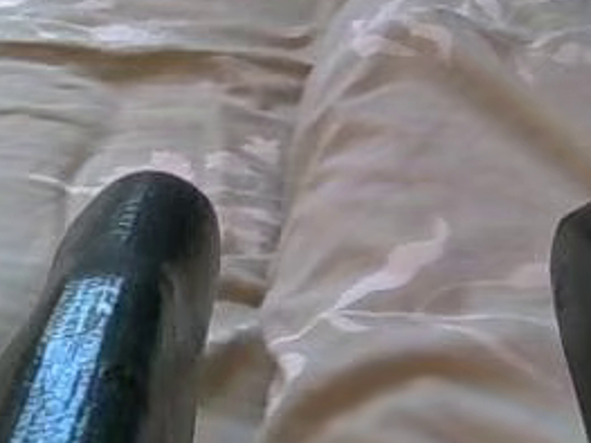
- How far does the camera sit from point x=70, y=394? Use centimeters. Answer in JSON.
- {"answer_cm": 6.3}
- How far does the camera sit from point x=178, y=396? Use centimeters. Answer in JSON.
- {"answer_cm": 8.3}
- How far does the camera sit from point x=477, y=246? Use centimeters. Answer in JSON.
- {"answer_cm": 40.5}
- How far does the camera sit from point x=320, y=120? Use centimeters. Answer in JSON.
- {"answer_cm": 50.7}
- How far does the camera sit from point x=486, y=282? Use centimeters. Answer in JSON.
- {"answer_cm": 38.8}
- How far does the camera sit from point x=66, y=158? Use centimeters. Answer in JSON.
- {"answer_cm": 58.8}
